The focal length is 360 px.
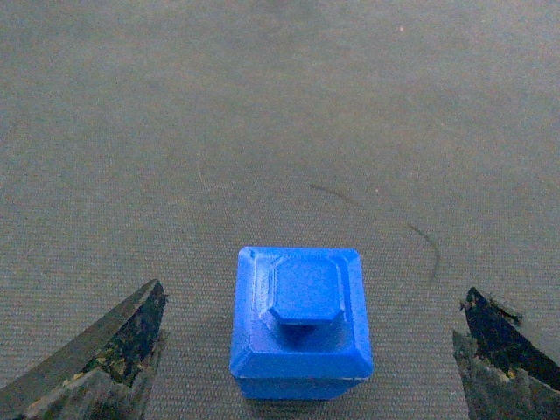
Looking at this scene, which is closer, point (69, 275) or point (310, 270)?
point (310, 270)

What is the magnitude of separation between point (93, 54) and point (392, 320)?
1.143 ft

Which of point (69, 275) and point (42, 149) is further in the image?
point (42, 149)

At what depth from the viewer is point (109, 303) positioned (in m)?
0.19

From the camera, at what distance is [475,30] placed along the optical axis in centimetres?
41.1

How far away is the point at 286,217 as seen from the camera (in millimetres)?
230

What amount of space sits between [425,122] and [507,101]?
96 millimetres

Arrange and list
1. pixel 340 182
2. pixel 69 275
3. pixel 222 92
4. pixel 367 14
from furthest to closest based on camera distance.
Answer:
pixel 367 14
pixel 222 92
pixel 340 182
pixel 69 275

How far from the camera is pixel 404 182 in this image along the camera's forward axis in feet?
0.84

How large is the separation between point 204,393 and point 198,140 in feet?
0.58

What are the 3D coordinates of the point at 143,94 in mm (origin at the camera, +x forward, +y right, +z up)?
(299, -123, 106)

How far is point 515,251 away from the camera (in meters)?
0.23

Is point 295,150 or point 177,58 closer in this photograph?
point 295,150

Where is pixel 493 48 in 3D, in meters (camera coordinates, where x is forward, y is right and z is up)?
(0.386, 0.225, 0.188)

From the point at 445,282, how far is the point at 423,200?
0.203 feet

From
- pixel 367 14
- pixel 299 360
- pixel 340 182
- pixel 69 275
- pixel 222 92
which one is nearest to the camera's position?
pixel 299 360

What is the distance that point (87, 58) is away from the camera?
327 mm

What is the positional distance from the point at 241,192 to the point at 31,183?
0.14 metres

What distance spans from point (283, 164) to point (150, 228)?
102mm

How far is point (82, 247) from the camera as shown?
0.21 m

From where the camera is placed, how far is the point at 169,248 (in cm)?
21.2

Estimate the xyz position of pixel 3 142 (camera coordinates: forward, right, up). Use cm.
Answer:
(25.6, -20.8, 5.6)

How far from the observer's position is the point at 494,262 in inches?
8.65
